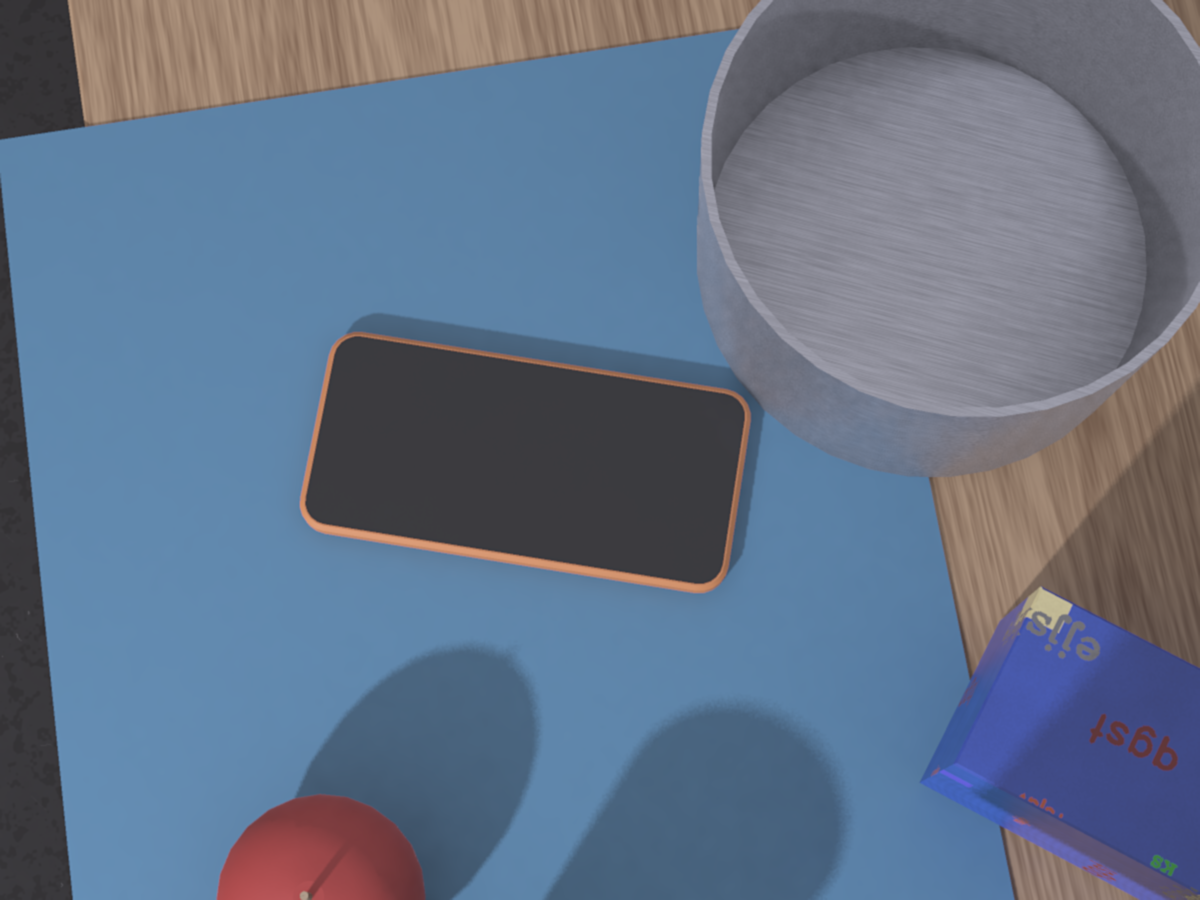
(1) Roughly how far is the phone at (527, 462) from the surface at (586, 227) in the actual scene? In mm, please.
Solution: Around 92 millimeters.
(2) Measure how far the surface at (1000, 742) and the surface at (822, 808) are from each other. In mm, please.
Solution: Around 88 millimeters.
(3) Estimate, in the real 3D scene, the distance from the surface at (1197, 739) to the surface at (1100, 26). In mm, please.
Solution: Somewhere around 243 millimeters.
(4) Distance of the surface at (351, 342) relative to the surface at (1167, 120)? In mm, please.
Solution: approx 292 millimeters
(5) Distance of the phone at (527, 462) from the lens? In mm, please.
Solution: I'd say 733 millimeters.
